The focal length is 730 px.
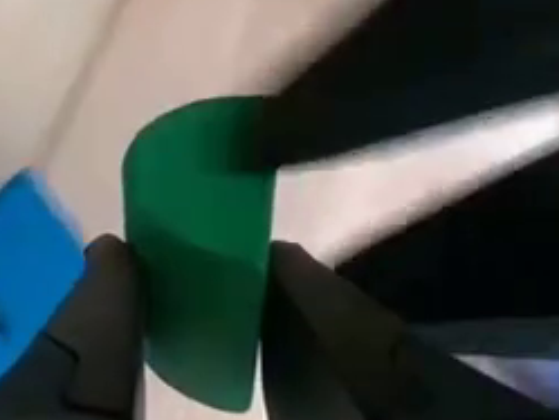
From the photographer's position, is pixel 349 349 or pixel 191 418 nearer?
pixel 349 349

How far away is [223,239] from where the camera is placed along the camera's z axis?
9.7 centimetres

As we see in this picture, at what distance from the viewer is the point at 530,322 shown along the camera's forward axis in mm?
130

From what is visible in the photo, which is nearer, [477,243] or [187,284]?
[187,284]

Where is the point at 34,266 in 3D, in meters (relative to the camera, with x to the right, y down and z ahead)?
(-0.058, 0.014, 0.167)

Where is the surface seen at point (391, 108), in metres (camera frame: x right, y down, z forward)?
(0.014, -0.013, 0.100)

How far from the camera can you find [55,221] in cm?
17.2

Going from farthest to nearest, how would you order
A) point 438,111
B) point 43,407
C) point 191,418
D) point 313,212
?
1. point 313,212
2. point 191,418
3. point 438,111
4. point 43,407

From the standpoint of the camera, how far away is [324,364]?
0.073 meters

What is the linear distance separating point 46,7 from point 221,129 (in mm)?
111

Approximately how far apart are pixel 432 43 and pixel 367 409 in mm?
55

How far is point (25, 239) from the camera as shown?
0.166 meters

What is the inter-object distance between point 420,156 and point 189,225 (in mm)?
266

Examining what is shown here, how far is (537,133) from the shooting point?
453 millimetres

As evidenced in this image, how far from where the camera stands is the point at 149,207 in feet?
0.326

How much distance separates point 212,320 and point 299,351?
23mm

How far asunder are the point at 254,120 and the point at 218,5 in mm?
154

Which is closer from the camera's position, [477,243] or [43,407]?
[43,407]

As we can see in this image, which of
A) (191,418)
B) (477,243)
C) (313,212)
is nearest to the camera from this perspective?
(477,243)

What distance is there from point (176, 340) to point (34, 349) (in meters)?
0.036

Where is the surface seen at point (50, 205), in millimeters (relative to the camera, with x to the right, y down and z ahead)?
(-56, -1, 172)

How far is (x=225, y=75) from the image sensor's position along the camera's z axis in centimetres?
25.3

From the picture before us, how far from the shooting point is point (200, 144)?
0.360 ft
